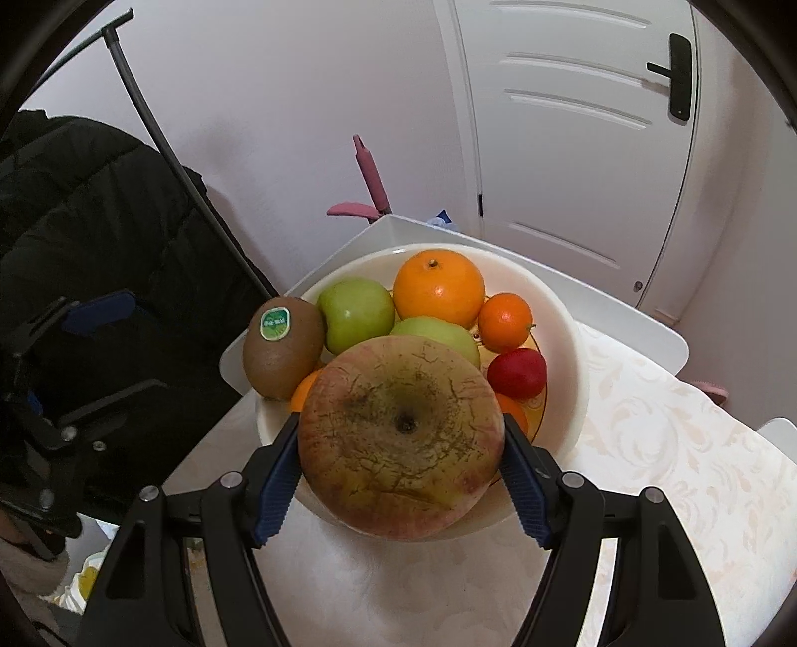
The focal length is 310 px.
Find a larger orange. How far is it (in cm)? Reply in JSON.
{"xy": [441, 284], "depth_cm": 17.6}
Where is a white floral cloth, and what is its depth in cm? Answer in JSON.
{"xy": [338, 587], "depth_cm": 12.7}
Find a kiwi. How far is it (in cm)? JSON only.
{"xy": [283, 344], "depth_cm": 15.8}
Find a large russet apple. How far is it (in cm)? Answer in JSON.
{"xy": [402, 423], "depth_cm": 8.7}
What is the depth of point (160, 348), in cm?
29.2
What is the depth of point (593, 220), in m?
0.863
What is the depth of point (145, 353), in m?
0.267
